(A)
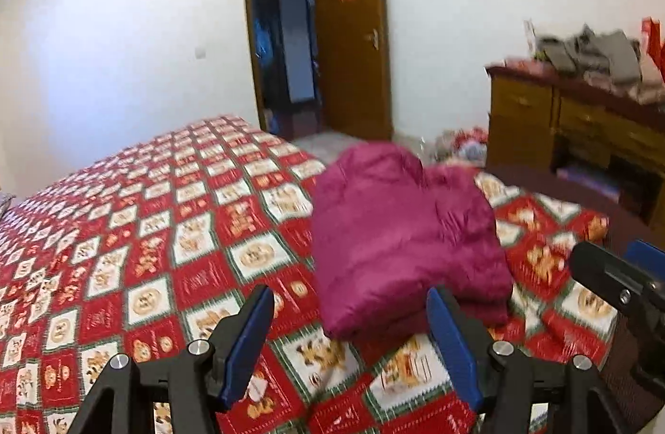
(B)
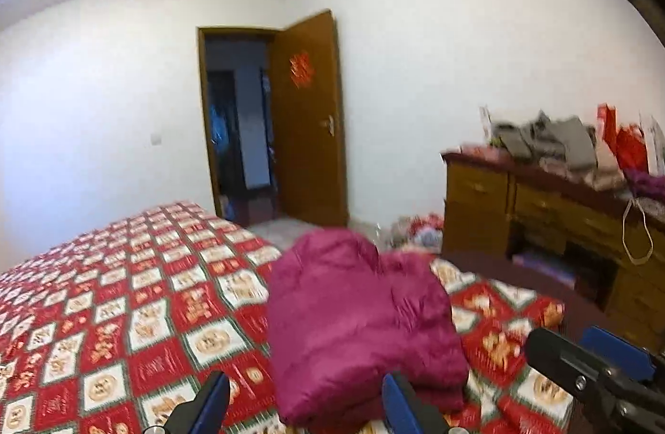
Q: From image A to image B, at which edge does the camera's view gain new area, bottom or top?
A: top
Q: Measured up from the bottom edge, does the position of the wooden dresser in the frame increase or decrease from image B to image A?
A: increase
